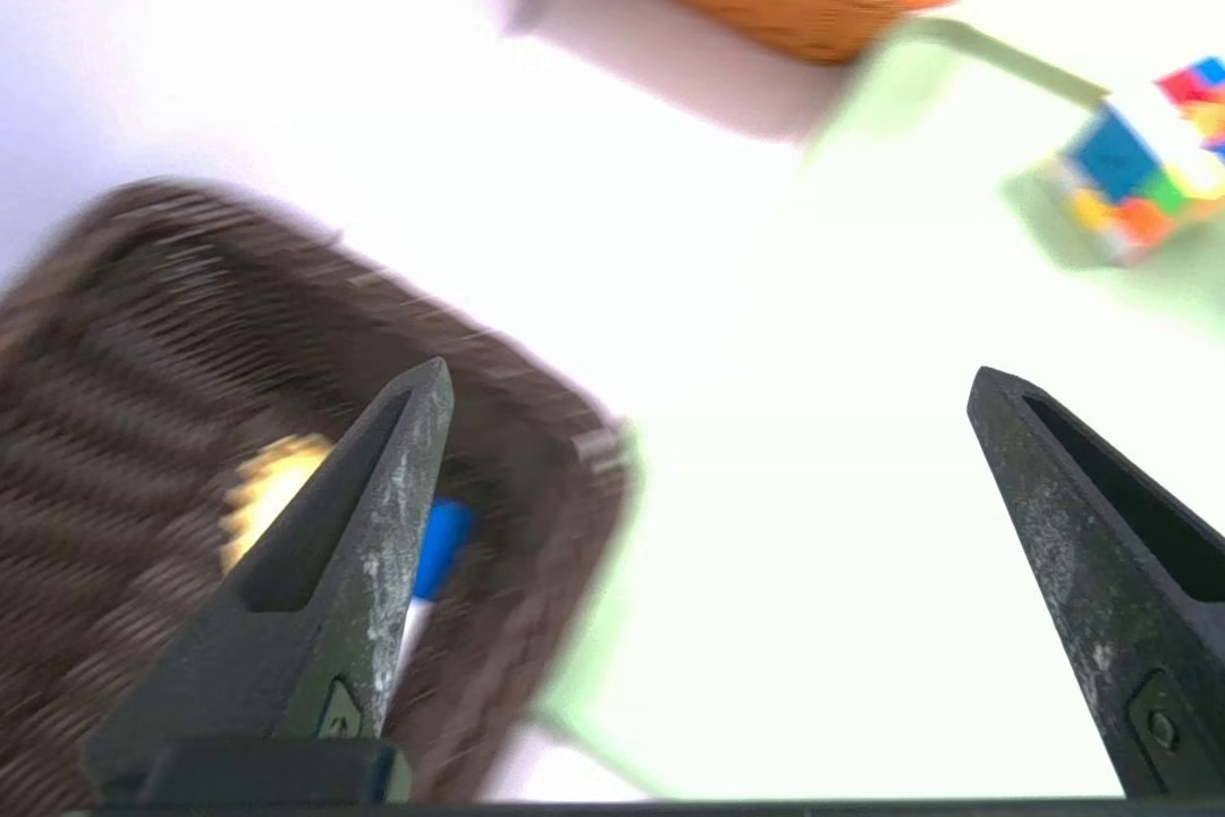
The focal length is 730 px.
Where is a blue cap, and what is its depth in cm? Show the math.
Pixel: (441, 552)
Endpoints: (422, 602), (456, 501)
Apparent size = sqrt((456 - 422)^2 + (602 - 501)^2) = 107 px
Actual size ≈ 4.1 cm
Depth = focal length * actual size / apparent size = 730 * 4.1 / 107 = 28.0 cm
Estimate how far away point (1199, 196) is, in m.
0.29
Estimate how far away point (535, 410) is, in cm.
21.7
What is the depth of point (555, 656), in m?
0.20
